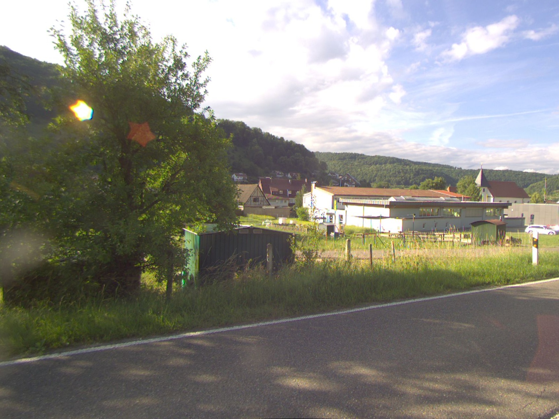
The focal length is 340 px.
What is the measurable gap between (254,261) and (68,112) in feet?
15.7

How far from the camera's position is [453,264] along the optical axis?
311 inches

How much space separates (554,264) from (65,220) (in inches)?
452

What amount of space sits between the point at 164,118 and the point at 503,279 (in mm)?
7867

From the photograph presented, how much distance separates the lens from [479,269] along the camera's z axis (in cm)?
780

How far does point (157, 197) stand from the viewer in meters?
6.02

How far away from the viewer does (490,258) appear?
8758 mm

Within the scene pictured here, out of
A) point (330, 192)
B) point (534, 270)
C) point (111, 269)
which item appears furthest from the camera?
point (330, 192)

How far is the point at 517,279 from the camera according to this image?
303 inches

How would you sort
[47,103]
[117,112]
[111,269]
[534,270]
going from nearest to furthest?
[47,103] < [117,112] < [111,269] < [534,270]

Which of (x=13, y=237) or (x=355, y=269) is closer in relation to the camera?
(x=13, y=237)

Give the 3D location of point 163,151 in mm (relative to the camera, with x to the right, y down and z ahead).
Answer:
(-2106, -1016, 6407)

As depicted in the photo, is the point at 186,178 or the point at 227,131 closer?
the point at 186,178

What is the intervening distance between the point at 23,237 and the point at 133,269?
1775 mm

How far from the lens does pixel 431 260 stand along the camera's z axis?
31.6 feet

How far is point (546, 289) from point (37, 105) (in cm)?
926

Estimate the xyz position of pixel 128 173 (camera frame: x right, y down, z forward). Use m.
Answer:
(-2.77, -0.63, 6.50)

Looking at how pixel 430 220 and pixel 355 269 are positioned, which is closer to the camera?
pixel 355 269

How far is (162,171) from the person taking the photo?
762 centimetres

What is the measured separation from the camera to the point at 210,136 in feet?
23.1

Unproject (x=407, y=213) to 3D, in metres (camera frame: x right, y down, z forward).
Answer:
(22.13, 0.70, 58.21)

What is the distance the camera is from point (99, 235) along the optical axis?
19.6ft

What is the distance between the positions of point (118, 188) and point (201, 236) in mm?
2722
